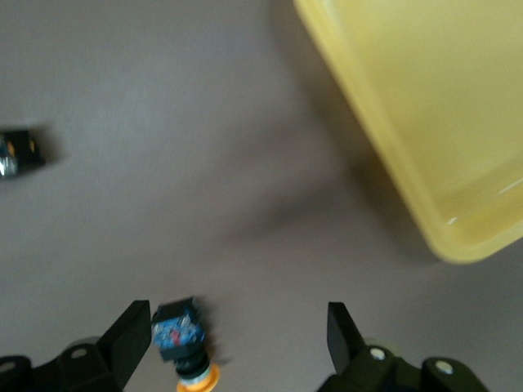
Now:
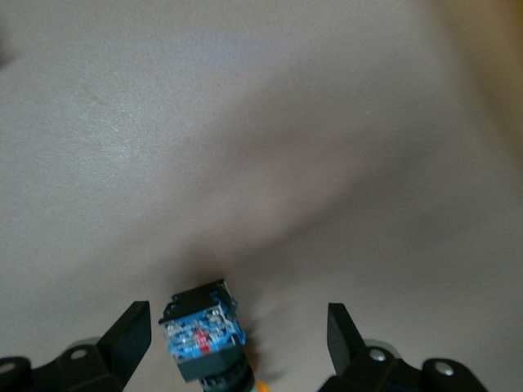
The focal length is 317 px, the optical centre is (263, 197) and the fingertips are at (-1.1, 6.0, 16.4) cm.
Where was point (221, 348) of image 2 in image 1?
[187, 343]
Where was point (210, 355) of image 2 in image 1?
[179, 347]
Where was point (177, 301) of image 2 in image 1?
[161, 311]
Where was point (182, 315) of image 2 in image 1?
[164, 320]
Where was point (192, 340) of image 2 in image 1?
[169, 336]
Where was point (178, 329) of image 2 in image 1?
[161, 328]
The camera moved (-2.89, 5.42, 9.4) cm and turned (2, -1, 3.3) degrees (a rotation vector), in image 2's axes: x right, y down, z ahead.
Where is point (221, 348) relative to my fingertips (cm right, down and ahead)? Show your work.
In image 1: (187, 343)
Lens distortion: small
Corrected for the turn = (187, 343) rotated by (-2, 1, -3.3) degrees = (201, 360)
Shift in x = 201 - 221 = -20 px
Pixels from centre = 201 - 263 = -62 px
Depth = (focal length * move right - pixels from centre * move ahead) / shift = (317 * (-2.89) - (-62) * 9.4) / (-20) = (-916.13 - (-582.8)) / (-20) = -333.33 / (-20) = 16.7 cm
Right of the camera = (x - centre x) * depth / focal length = (221 - 263) * 16.7 / 317 = -2.2 cm
Down from the camera = (y - centre y) * depth / focal length = (348 - 197) * 16.7 / 317 = 8.0 cm
Offset = (right, down, depth) - fingertips = (-2.2, 8.0, 16.7) - (-1.1, 6.0, 16.4) = (-1.1, 2.0, 0.3) cm
Between the fingers? no
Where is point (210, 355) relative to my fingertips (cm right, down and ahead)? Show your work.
In image 1: (179, 347)
Lens distortion: small
Corrected for the turn = (179, 347) rotated by (-2, 1, -3.3) degrees = (193, 365)
Shift in x = 193 - 210 = -17 px
Pixels from centre = 193 - 263 = -70 px
Depth = (focal length * move right - pixels from centre * move ahead) / shift = (317 * (-2.89) - (-70) * 9.4) / (-17) = (-916.13 - (-658)) / (-17) = -258.13 / (-17) = 15.2 cm
Right of the camera = (x - centre x) * depth / focal length = (210 - 263) * 15.2 / 317 = -2.5 cm
Down from the camera = (y - centre y) * depth / focal length = (355 - 197) * 15.2 / 317 = 7.6 cm
Offset = (right, down, depth) - fingertips = (-2.5, 7.6, 15.2) - (-1.1, 6.0, 16.4) = (-1.4, 1.6, -1.2) cm
Between the fingers? maybe
